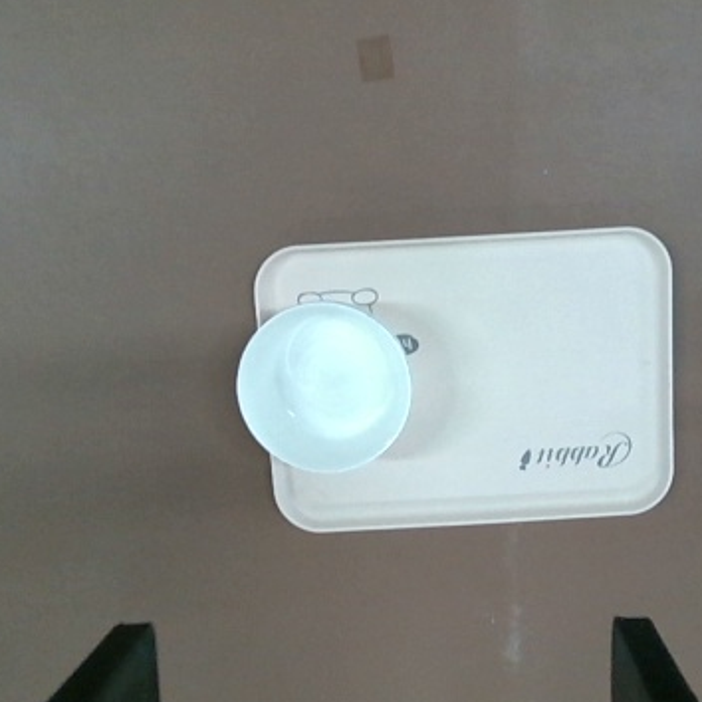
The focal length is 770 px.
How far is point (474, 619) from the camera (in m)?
0.615
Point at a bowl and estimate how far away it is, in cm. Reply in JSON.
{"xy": [322, 385], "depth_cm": 56.7}
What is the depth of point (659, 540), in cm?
60.4
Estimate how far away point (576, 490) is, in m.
0.595
